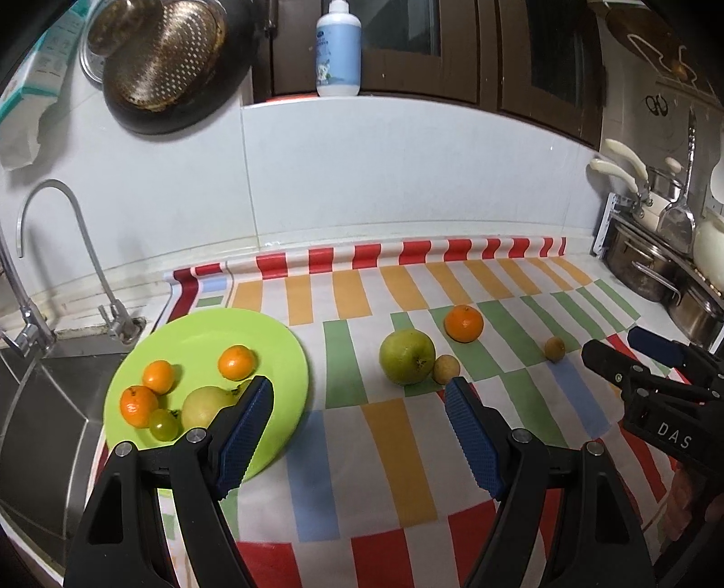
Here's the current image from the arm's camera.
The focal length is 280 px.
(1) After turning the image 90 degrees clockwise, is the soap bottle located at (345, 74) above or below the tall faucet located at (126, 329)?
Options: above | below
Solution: below
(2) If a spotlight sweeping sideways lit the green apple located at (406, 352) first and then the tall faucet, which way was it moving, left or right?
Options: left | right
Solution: left
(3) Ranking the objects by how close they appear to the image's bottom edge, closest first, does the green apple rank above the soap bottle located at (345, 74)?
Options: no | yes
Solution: yes
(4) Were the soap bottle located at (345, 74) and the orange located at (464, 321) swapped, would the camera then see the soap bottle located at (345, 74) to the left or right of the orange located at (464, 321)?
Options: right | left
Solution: right
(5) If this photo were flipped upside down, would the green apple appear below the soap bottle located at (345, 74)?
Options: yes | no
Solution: no
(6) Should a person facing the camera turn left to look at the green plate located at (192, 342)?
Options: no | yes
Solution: no
